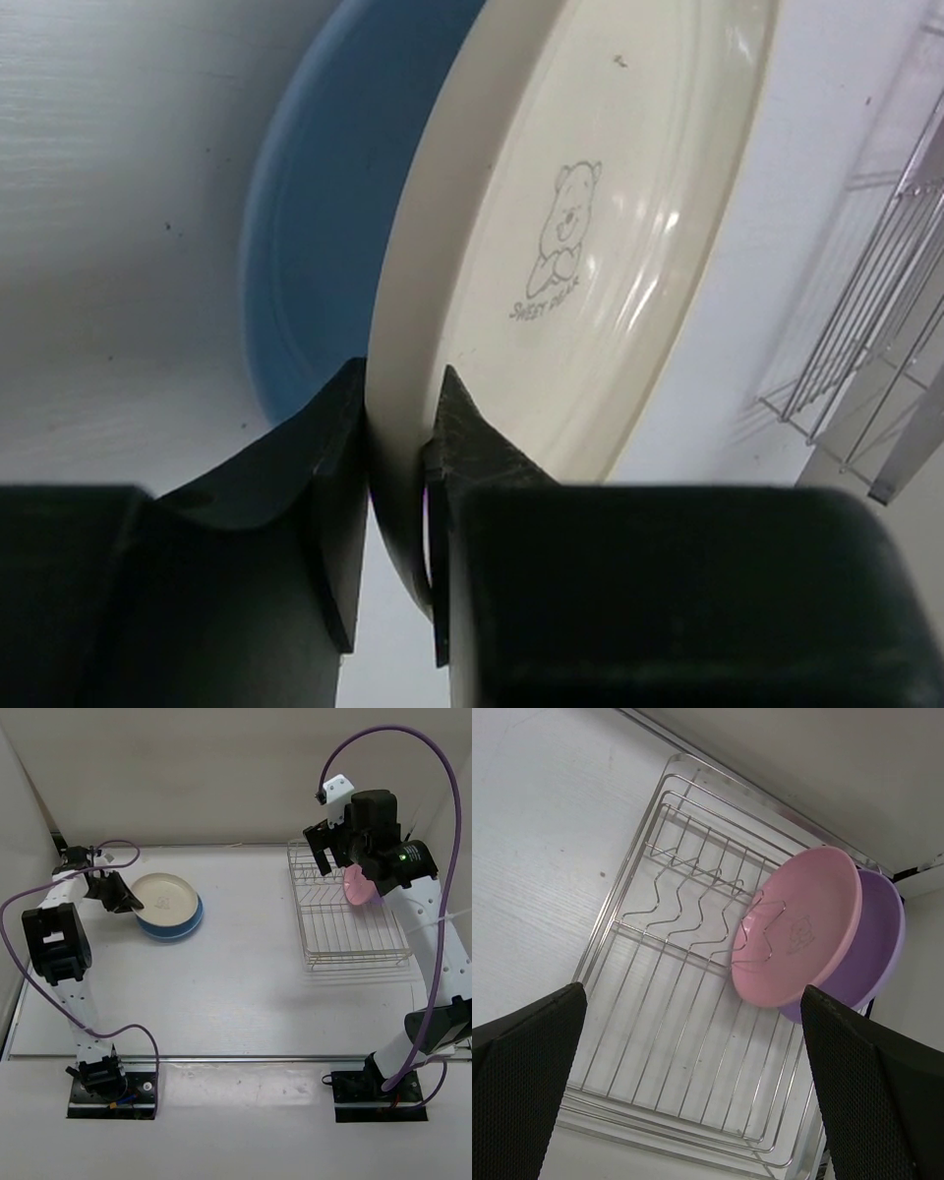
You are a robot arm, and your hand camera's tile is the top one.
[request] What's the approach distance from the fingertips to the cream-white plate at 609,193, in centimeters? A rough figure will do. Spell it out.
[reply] Eight centimetres.
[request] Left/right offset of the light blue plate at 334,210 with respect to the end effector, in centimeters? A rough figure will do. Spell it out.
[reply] Two centimetres to the left.
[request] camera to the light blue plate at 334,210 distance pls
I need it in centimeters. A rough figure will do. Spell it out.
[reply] Nineteen centimetres.
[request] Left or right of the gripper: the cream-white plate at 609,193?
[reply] Right.
